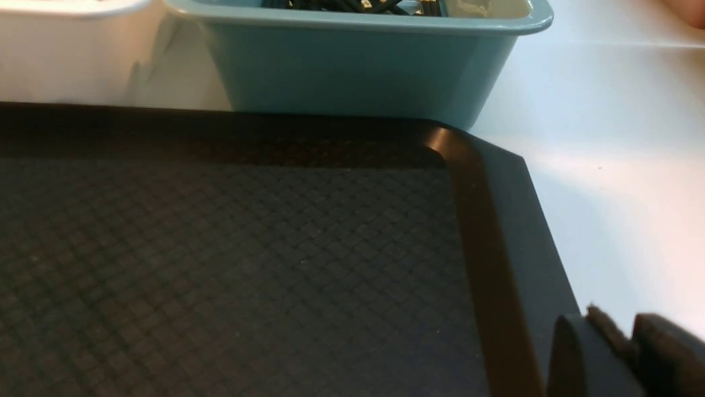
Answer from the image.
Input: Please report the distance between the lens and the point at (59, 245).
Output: Roughly 32.3 cm
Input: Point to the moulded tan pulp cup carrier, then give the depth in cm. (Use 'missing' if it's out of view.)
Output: missing
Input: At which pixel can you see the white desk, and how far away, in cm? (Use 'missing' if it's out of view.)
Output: (651, 169), 38.7 cm
